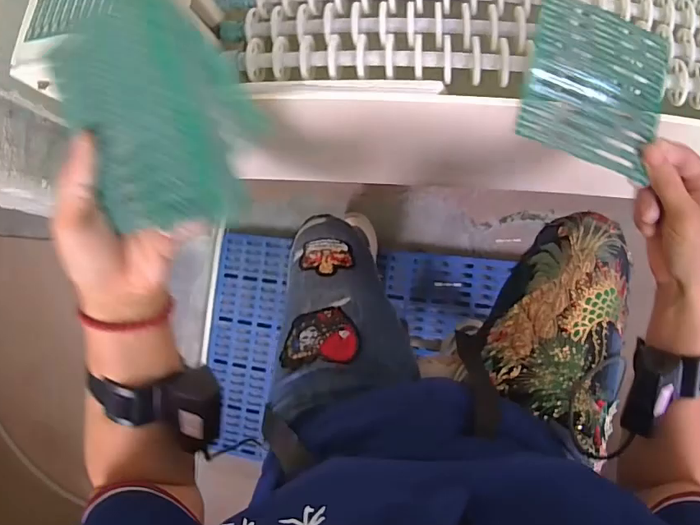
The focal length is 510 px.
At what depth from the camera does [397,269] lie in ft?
4.223

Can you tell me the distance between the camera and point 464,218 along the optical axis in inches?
50.53

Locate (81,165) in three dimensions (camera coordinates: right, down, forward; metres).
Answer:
(-0.143, -0.051, 0.241)

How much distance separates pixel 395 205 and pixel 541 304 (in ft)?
2.556

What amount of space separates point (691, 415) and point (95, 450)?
0.469 meters

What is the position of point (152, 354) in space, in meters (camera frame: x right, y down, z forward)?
(-0.131, 0.063, 0.318)

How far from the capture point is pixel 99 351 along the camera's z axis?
31.2cm

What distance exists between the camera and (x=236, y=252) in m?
1.353

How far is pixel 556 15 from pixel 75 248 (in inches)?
13.71

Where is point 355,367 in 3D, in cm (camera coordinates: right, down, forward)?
(0.7, 11.6, 55.8)

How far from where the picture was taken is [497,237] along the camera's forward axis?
124.9cm

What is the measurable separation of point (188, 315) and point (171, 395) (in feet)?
3.689

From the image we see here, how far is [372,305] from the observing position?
0.638m

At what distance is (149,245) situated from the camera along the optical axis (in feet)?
0.943

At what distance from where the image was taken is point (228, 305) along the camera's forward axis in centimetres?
134.8

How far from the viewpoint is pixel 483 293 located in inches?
48.09

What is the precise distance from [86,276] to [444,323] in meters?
1.054
